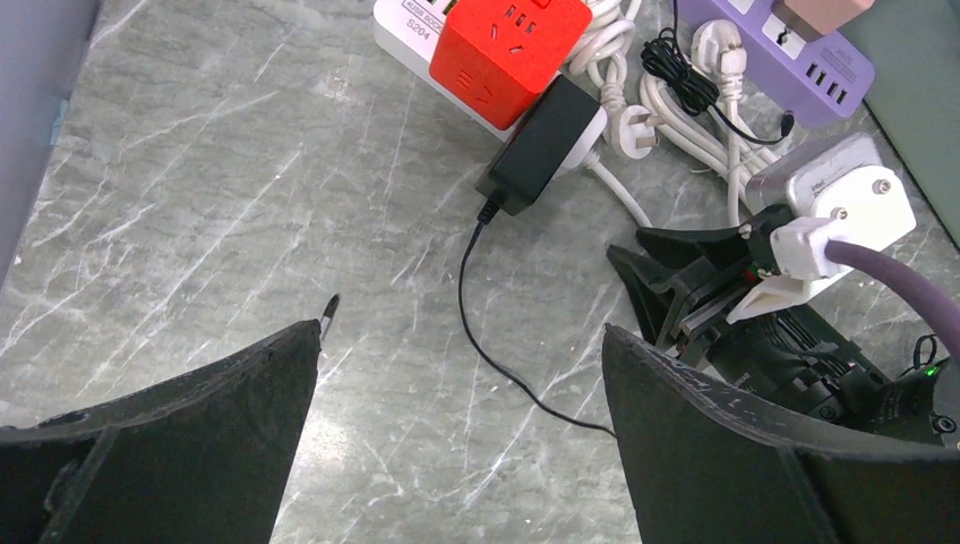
- Which direction of camera yaw, right or left, would take the purple power strip located at <814, 76> farther from the middle of the image?
- left
- The arm sets a ruler down so it separates the white power strip located at <411, 40> from the purple power strip located at <814, 76>. Which side of the ruler is the white power strip located at <411, 40> on in the image, right or left?
- left
- After applying np.flipud to the image, which would appear higher, the red cube adapter or the black adapter plug?
- the black adapter plug
